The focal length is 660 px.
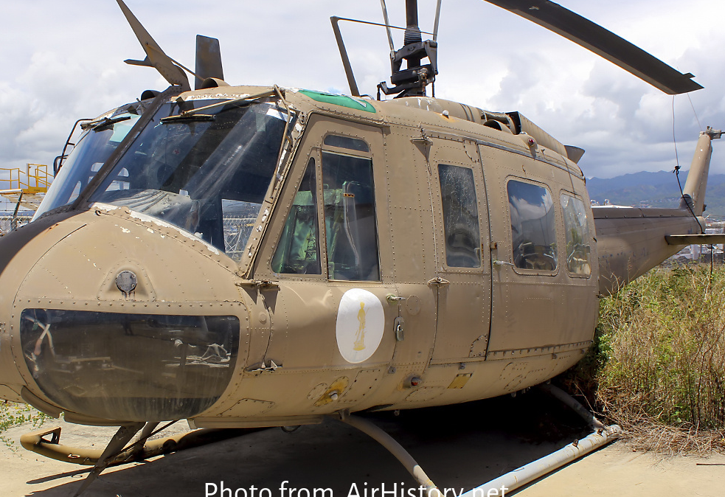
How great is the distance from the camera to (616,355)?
6717 mm

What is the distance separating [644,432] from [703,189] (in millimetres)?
6151

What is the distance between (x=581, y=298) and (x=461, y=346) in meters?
1.98

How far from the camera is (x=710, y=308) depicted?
6774 mm

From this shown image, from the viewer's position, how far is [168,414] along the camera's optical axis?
3.50 meters

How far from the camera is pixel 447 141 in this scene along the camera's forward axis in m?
5.12

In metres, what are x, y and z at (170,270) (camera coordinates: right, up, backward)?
(-1.02, -0.12, -3.50)

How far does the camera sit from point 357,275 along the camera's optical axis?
4.25 meters

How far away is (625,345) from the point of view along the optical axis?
6.73 metres

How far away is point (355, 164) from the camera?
4.46m

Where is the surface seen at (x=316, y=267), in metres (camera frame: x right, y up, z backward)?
(-0.28, -0.12, -4.05)

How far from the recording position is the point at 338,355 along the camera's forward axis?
400cm

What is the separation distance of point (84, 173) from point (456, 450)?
164 inches

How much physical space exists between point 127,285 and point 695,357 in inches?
212

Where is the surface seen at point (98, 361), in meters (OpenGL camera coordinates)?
(-1.31, -0.56, -3.25)

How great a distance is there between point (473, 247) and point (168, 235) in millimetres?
2376

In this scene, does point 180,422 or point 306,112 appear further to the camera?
point 180,422

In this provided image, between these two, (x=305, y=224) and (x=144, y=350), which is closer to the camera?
(x=144, y=350)

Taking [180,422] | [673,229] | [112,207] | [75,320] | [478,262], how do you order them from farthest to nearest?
[673,229] → [180,422] → [478,262] → [112,207] → [75,320]

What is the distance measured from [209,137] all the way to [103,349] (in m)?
1.55

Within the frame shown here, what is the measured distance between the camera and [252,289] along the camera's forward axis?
145 inches

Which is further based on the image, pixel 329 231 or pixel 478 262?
pixel 478 262

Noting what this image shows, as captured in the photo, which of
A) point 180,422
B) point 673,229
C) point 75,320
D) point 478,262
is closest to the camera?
point 75,320
